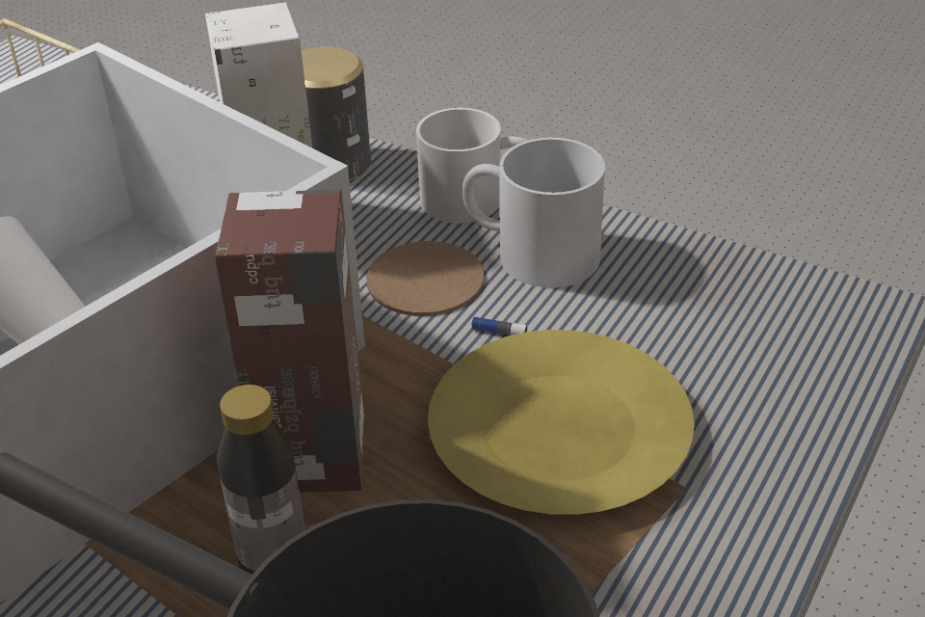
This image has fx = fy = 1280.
| which farther the coaster at (425, 279) vs the surface at (130, 308) | the coaster at (425, 279) |
| the box at (297, 325)-to-mug at (457, 164) depth gap | 12.1 in |
| camera range to the battery at (497, 326) | 40.2 in |
| more distant: the surface at (612, 477) or the surface at (80, 231) | the surface at (80, 231) |
